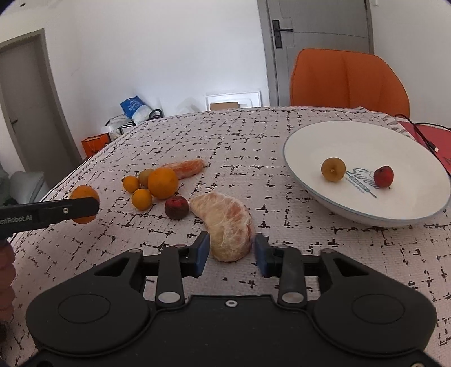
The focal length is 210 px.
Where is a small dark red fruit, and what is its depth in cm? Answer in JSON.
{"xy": [176, 207], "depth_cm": 20.5}
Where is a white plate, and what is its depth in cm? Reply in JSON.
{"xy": [376, 142], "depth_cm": 24.0}
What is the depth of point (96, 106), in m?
1.911
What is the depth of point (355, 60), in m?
0.576
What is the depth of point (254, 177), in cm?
25.1
